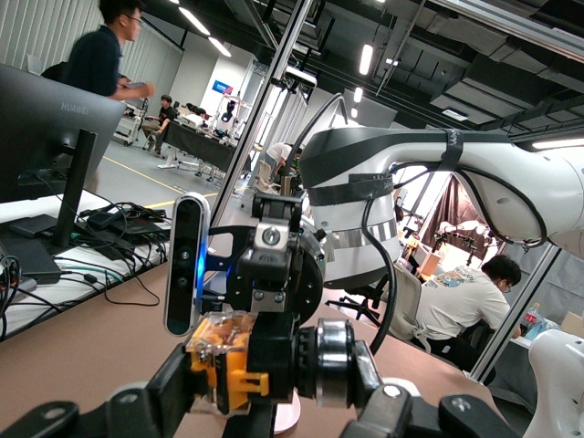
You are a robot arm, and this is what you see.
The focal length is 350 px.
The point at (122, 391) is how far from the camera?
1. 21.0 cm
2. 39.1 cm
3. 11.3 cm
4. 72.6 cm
3. 11.3 cm
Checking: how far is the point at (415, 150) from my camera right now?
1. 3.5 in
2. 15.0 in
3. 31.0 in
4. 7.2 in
2. 15.0 in
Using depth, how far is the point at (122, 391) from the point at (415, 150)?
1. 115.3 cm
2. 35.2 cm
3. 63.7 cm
2. 35.2 cm
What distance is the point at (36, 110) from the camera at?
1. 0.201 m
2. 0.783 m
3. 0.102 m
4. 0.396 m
2. 0.783 m
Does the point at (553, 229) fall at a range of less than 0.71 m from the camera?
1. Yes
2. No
1. Yes
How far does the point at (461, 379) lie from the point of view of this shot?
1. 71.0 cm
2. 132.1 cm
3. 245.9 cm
2. 132.1 cm
